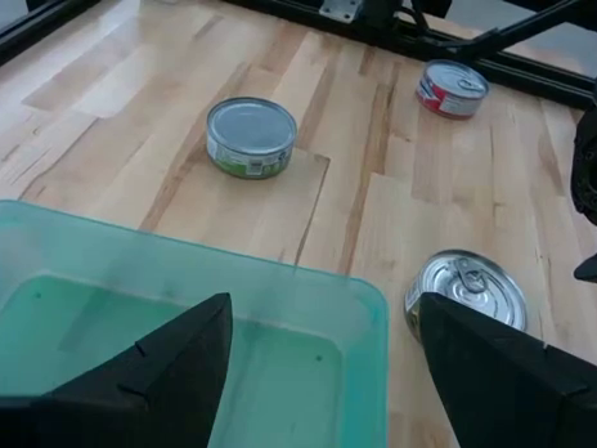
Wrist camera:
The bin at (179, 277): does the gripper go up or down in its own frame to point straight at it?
down
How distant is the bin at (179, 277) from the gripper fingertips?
0.190 metres
